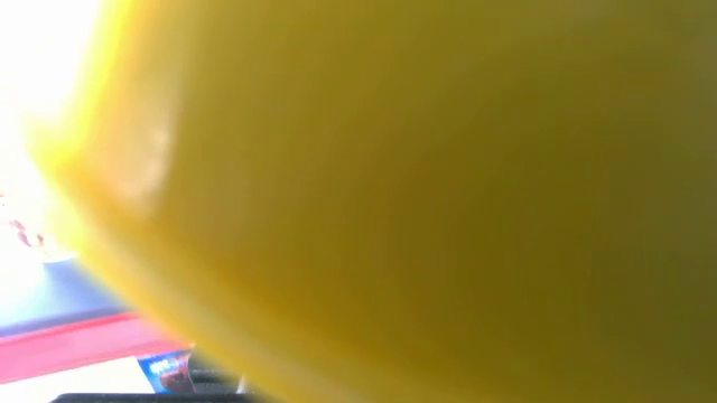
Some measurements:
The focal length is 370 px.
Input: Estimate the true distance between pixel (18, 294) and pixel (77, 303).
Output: 5.4 centimetres.
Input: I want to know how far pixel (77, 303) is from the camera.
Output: 28.2 centimetres.
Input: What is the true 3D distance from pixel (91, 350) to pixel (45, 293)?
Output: 6.4 centimetres.
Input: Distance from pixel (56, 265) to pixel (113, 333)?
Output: 9.4 centimetres.
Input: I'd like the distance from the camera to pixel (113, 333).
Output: 27.5 centimetres.
